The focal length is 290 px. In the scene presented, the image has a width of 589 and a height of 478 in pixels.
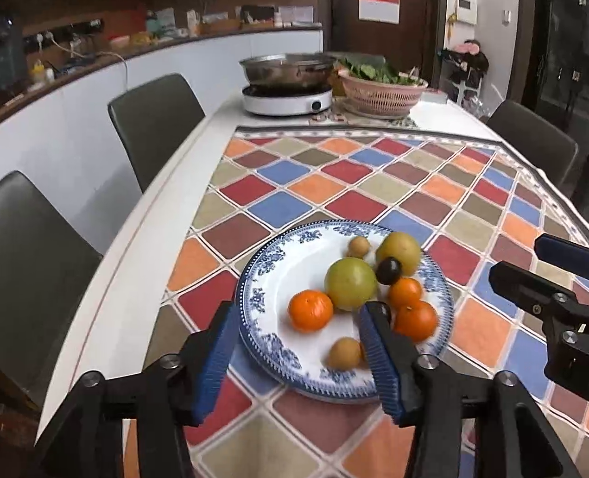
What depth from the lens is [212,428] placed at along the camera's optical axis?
0.188 meters

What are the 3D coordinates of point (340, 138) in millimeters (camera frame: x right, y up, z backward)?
(98, 216, -581)

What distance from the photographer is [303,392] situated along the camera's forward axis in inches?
7.85

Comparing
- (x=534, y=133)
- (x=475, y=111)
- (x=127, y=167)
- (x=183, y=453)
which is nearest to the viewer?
(x=183, y=453)

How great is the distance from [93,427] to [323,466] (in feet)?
0.603

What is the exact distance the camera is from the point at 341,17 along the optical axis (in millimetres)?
1686

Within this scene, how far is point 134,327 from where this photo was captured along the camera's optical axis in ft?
0.842

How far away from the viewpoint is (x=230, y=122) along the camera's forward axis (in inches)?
26.77

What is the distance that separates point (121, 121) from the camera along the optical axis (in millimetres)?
592

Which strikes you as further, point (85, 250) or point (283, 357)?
point (85, 250)

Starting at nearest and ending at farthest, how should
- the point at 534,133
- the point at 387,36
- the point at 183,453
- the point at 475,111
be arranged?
the point at 183,453 < the point at 534,133 < the point at 475,111 < the point at 387,36

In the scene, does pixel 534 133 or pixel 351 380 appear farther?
pixel 534 133

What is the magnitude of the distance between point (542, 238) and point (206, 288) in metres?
0.310

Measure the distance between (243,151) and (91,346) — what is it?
439mm

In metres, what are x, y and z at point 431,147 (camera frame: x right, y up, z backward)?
(0.304, 0.204, -0.558)

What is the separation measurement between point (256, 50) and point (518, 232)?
5.848 ft

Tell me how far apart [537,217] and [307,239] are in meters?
0.425

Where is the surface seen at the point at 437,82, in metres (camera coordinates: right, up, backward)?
(1.149, 1.257, -1.832)

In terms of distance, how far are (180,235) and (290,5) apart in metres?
1.987

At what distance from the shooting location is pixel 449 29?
4.950ft

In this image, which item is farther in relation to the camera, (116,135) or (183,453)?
(116,135)

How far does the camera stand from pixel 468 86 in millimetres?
1578

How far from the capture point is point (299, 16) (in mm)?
1541
